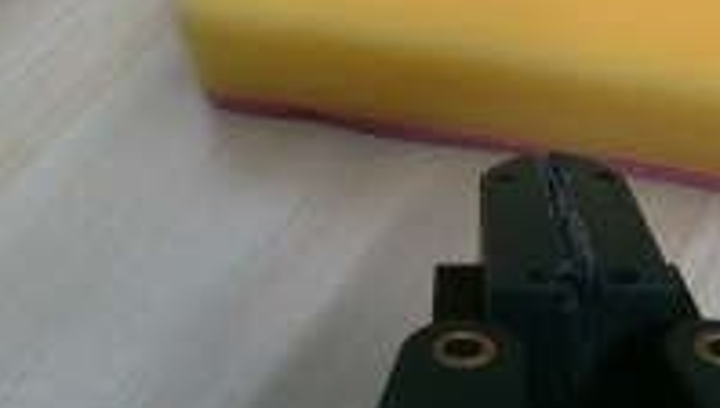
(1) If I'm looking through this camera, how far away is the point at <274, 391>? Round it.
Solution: 5 inches
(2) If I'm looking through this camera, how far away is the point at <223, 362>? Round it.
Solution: 5 inches
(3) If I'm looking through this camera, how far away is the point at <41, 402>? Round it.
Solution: 5 inches
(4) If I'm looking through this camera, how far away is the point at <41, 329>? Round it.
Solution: 5 inches
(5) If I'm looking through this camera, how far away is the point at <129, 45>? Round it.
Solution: 6 inches
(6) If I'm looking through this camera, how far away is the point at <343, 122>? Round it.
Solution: 6 inches
